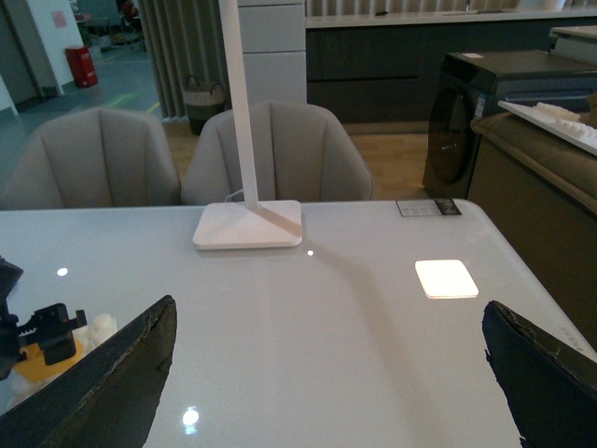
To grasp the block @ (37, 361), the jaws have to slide left.
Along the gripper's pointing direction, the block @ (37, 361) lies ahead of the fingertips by 7.2 inches.
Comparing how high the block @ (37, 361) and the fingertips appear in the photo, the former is lower.
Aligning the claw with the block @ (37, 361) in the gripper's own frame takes 10.9 inches left and 9.4 inches down.
